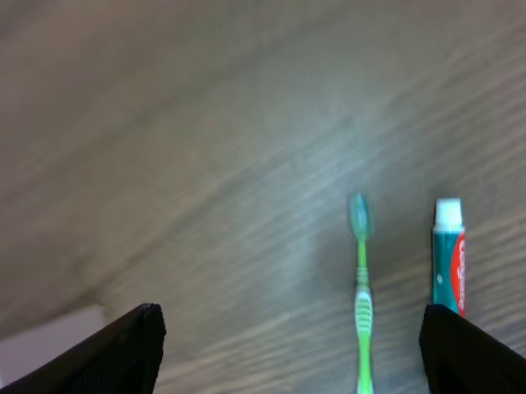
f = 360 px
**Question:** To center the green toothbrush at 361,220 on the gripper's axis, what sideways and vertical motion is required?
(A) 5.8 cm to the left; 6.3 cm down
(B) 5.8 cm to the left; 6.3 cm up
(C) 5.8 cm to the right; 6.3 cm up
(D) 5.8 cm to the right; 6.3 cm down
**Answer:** (D)

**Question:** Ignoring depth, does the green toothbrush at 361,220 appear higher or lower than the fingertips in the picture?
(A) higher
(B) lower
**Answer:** (A)

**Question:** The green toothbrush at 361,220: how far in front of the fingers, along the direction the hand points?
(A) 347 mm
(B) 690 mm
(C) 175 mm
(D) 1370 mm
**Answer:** (C)

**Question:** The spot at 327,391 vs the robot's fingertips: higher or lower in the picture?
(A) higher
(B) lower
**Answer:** (B)

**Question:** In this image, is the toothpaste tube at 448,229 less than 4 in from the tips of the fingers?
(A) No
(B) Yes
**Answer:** (A)

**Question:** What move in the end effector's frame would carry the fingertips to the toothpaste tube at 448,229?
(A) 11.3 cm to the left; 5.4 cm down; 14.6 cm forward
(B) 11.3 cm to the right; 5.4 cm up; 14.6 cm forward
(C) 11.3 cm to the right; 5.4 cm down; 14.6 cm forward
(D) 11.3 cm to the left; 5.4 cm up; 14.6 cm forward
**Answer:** (C)

